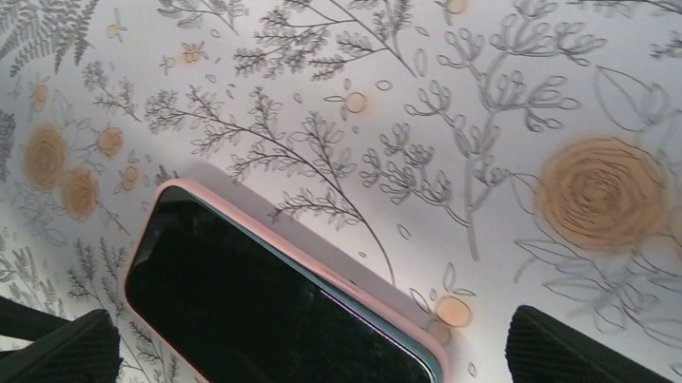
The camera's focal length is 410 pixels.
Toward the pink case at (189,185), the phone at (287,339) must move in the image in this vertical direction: up.
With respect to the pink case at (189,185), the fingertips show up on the right side of the frame.
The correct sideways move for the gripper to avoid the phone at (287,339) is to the right.
